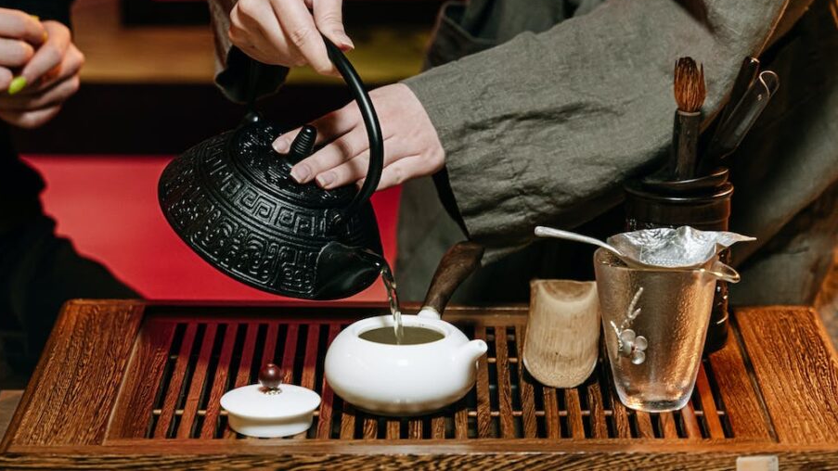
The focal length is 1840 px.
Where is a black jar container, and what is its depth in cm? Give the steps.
Position in the image: (692, 212)
Edges: (668, 181), (725, 344)
Size in the image = √((725 - 668)² + (344 - 181)²) = 173 px
True size ≈ 12.9 cm
Depth = focal length × true size / size in the image = 1840 × 12.9 / 173 = 137.2 cm
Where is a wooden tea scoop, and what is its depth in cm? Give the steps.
Position in the image: (561, 331)
Edges: (557, 387), (567, 280)
Size in the image = √((567 - 557)² + (387 - 280)²) = 107 px
True size ≈ 8.0 cm
Depth = focal length × true size / size in the image = 1840 × 8.0 / 107 = 137.6 cm
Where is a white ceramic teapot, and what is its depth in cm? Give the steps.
Position in the image: (409, 363)
Edges: (354, 403), (483, 251)
Size in the image = √((483 - 354)² + (403 - 251)²) = 199 px
True size ≈ 14.2 cm
Depth = focal length × true size / size in the image = 1840 × 14.2 / 199 = 131.3 cm
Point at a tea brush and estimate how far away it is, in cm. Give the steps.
Position in the image: (687, 117)
Edges: (682, 180), (690, 58)
Size in the image = √((690 - 682)² + (180 - 58)²) = 122 px
True size ≈ 8.9 cm
Depth = focal length × true size / size in the image = 1840 × 8.9 / 122 = 134.2 cm
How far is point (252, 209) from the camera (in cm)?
130.7
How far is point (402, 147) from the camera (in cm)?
140.4
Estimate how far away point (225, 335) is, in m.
1.487
